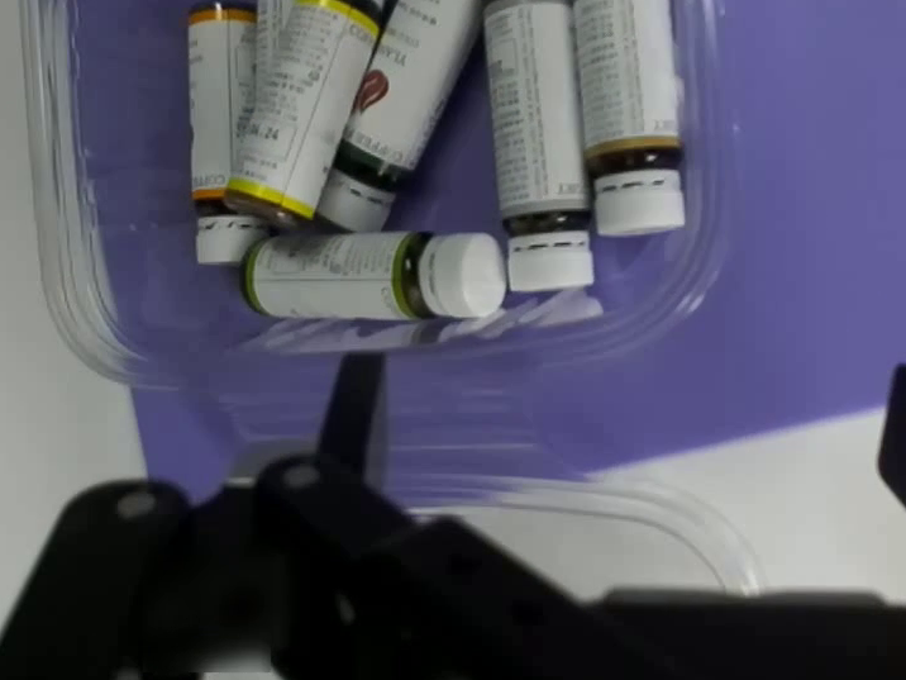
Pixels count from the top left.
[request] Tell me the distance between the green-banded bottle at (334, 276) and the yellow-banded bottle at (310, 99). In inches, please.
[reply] Roughly 1.9 in
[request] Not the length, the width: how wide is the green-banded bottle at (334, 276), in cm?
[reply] Roughly 2.4 cm
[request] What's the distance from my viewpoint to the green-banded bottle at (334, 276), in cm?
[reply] Roughly 25.2 cm
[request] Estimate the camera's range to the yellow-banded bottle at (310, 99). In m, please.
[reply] Roughly 0.243 m
